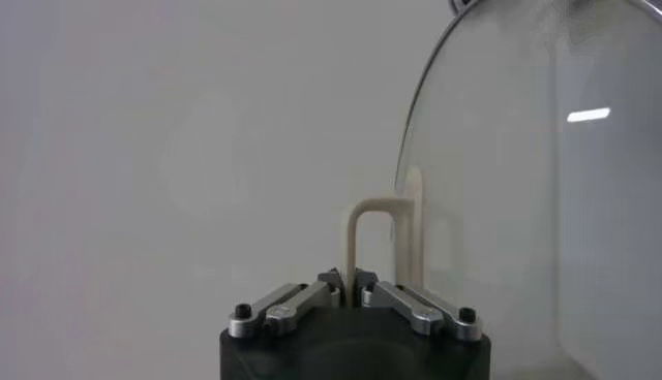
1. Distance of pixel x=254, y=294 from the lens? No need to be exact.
605 millimetres
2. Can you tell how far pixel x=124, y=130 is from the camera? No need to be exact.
633 millimetres
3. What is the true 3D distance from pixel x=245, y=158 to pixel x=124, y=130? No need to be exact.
245 millimetres
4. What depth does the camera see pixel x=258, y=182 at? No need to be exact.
598 millimetres
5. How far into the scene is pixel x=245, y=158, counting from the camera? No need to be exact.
601 millimetres
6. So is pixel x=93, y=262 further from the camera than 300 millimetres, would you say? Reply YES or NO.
YES
